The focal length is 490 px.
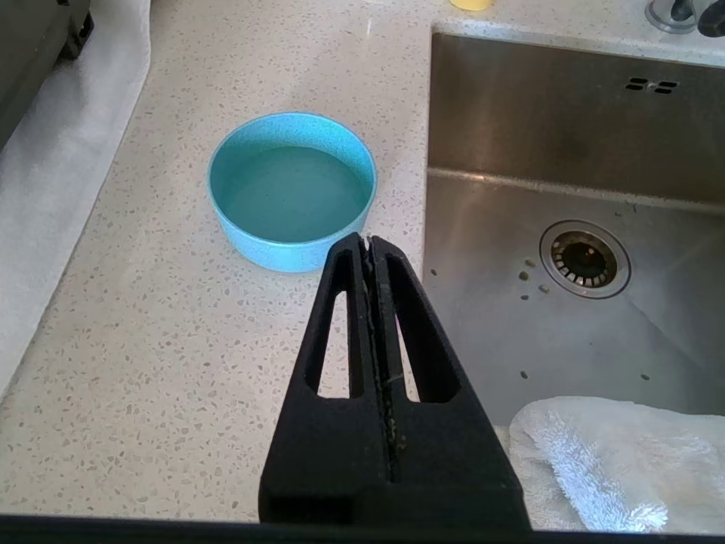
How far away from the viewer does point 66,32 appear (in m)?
0.356

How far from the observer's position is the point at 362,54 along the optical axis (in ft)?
1.527

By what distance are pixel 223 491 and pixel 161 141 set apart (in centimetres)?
27.5

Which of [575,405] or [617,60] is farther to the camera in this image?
[617,60]

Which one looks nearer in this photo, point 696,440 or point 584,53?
point 696,440

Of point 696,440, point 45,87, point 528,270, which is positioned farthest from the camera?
point 528,270

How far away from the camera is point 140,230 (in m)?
0.348

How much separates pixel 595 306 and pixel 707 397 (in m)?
0.129

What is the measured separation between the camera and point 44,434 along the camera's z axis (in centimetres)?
27.6

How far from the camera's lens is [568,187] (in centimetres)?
60.6

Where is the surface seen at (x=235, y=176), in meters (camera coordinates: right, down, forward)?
(-0.095, -0.071, 0.356)

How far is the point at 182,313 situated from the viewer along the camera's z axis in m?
0.322

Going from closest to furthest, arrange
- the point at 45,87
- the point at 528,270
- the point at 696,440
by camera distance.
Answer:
1. the point at 696,440
2. the point at 45,87
3. the point at 528,270

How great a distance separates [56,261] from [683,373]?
57.6 cm

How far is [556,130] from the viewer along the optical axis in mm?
546

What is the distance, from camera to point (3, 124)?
1.031 ft

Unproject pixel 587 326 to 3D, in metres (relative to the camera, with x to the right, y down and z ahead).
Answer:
(0.231, 0.056, 0.525)

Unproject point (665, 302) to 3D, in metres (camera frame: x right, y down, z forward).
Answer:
(0.324, 0.033, 0.552)

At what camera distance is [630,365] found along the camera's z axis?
0.509 meters

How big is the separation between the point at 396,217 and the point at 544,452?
19.1cm

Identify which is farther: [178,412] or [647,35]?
[647,35]

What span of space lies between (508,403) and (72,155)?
1.441ft

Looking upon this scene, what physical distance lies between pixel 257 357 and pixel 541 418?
0.565 feet
